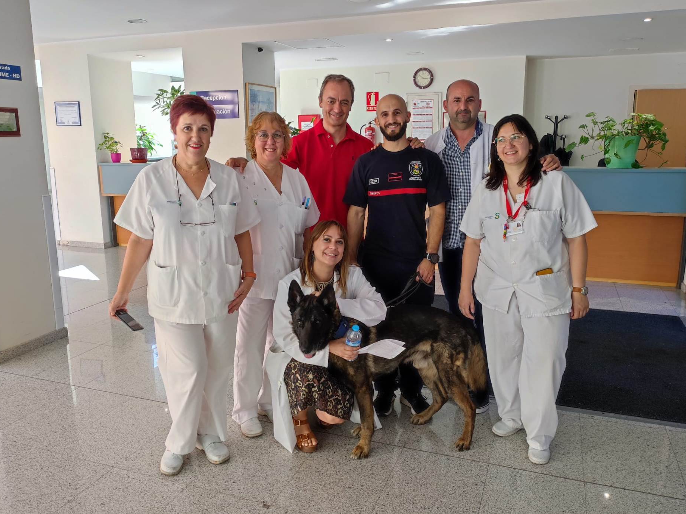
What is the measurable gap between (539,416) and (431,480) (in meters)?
0.54

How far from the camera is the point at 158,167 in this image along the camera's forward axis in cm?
212

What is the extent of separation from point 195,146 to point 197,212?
0.25 m

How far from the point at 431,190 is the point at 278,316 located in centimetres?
96

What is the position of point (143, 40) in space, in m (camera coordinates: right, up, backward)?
(-2.54, 2.75, -6.83)

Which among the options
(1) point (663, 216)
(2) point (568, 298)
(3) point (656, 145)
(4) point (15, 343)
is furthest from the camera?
(3) point (656, 145)

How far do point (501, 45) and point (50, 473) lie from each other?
7.07 metres

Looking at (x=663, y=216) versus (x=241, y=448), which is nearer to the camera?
(x=241, y=448)

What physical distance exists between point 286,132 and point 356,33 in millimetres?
4106

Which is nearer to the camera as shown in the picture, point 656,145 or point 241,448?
point 241,448

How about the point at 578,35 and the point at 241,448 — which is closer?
the point at 241,448

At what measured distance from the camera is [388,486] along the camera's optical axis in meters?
2.11

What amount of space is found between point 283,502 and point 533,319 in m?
1.23

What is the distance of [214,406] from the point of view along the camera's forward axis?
91.0 inches

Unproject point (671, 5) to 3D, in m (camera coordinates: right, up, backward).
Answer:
(3.05, 2.33, -4.96)

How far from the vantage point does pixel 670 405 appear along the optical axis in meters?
2.80

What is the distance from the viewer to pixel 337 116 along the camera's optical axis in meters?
2.69

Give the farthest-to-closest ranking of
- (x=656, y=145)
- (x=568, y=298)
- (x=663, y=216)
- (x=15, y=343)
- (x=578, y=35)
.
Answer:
(x=656, y=145) → (x=578, y=35) → (x=663, y=216) → (x=15, y=343) → (x=568, y=298)

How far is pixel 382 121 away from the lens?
2.49m

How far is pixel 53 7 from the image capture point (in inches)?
211

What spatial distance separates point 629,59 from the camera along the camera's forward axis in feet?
26.8

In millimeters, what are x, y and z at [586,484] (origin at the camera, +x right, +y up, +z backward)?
(960, -898, -2114)

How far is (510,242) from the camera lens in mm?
2233
